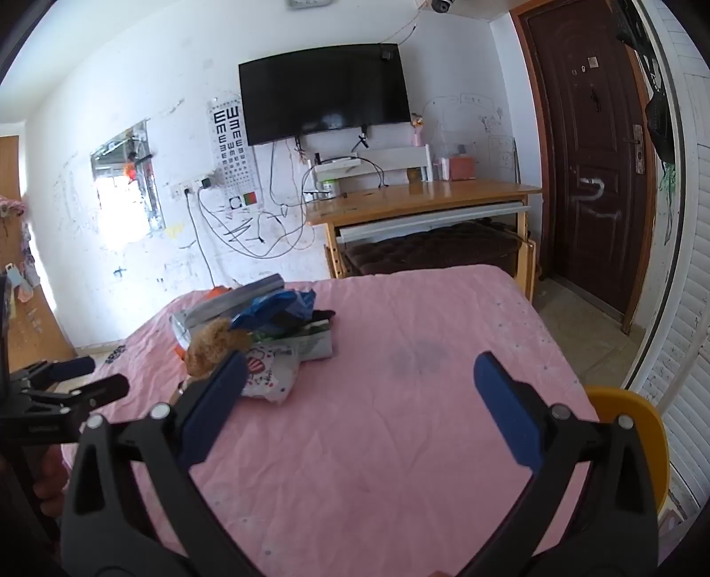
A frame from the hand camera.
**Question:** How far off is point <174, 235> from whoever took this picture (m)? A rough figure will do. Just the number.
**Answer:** 1.5

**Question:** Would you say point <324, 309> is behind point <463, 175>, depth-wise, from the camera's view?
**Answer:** no

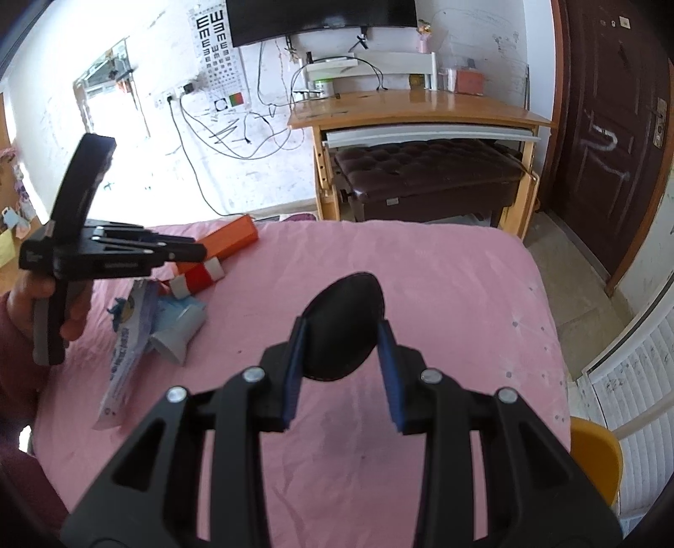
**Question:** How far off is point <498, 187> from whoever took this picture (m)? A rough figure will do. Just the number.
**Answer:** 1.0

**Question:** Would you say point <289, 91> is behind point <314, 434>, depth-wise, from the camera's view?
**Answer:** yes

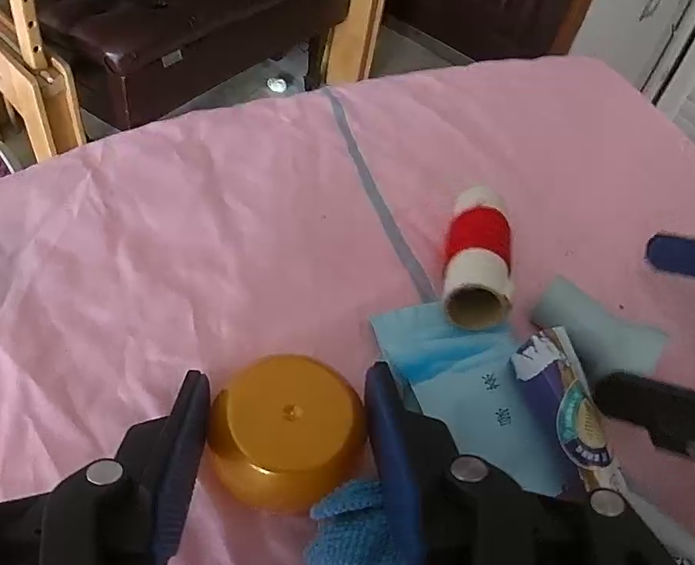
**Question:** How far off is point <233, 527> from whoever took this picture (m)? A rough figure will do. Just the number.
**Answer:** 0.1

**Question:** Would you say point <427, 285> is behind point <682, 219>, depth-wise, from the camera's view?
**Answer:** no

